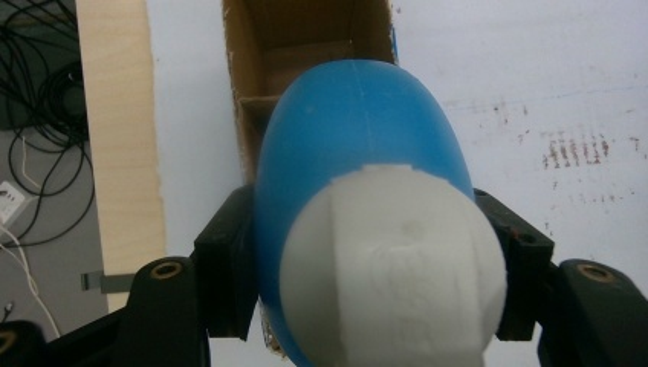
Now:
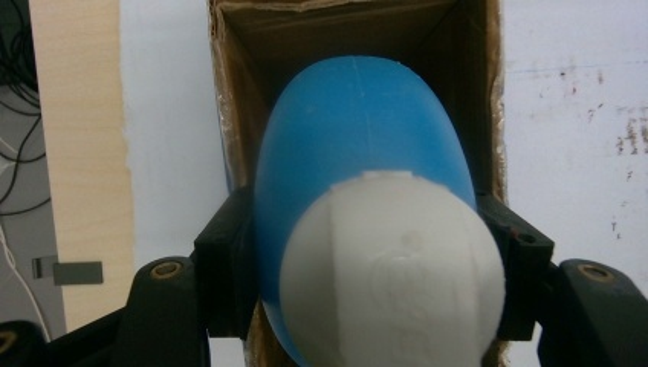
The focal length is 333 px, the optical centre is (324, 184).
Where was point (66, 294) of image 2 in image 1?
[110, 301]
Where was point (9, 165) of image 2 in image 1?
[33, 199]
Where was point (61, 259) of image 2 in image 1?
[107, 272]
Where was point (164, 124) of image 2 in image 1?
[188, 161]
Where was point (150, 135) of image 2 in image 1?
[178, 170]
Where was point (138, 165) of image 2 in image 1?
[168, 194]
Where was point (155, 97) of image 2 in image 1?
[181, 140]
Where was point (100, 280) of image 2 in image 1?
hidden
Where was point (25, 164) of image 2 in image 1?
[47, 197]
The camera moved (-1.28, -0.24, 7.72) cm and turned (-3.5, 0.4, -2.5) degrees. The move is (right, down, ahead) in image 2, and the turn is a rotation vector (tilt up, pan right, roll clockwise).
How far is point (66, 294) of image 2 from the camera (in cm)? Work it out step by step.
Match in image 1: (110, 301)
Lens distortion: small
With the camera's turn undone = (110, 301) rotated by (3.5, -0.4, 2.5) degrees = (106, 270)
Disparity in x = 106 - 66 = 40 px
Pixels from centre = 106 - 324 = -218 px
Depth = (focal length * move right - pixels from centre * move ahead) / disparity = (333 * (-1.28) - (-218) * 7.72) / 40 = (-426.24 - (-1682.96)) / 40 = 1256.72 / 40 = 31.4 cm
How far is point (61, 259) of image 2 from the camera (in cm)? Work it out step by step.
Match in image 1: (107, 272)
Lens distortion: small
With the camera's turn undone = (107, 272) rotated by (3.5, -0.4, 2.5) degrees = (103, 241)
Disparity in x = 103 - 61 = 42 px
Pixels from centre = 103 - 324 = -221 px
Depth = (focal length * move right - pixels from centre * move ahead) / disparity = (333 * (-1.28) - (-221) * 7.72) / 42 = (-426.24 - (-1706.12)) / 42 = 1279.88 / 42 = 30.5 cm
